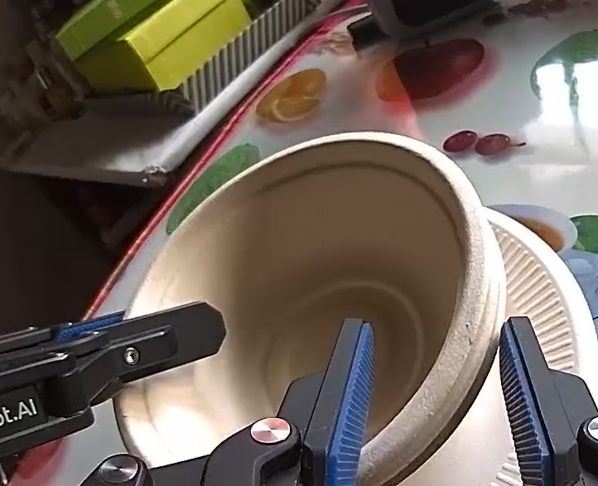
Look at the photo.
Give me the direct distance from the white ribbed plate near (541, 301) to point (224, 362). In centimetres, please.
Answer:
11.7
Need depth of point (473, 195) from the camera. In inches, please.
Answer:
5.1
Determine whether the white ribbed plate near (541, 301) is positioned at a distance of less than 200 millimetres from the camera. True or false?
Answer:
True.
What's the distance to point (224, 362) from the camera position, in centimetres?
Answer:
19.2
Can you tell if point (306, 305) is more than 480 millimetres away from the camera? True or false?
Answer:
False.
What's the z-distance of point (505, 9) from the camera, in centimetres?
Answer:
35.6
